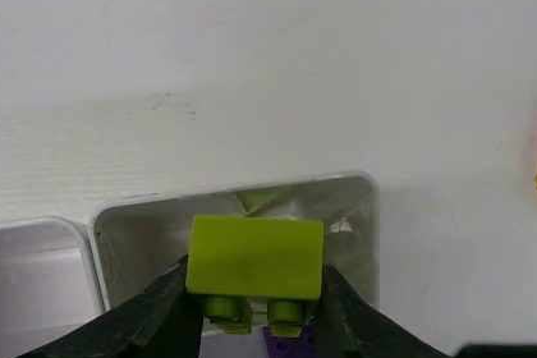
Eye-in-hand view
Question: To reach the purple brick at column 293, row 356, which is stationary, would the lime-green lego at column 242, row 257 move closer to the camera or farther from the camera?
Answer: farther

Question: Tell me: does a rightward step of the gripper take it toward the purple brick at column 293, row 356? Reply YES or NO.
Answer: YES

